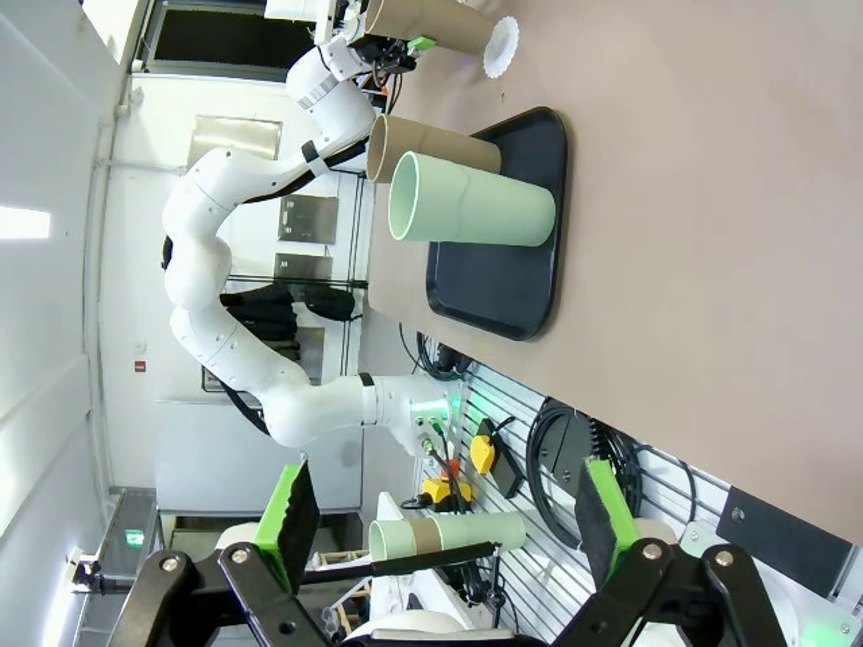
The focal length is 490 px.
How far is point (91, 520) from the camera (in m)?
3.245
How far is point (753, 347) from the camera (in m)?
0.280
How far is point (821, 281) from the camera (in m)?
0.229
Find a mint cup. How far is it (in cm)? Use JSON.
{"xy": [445, 201], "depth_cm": 43.5}
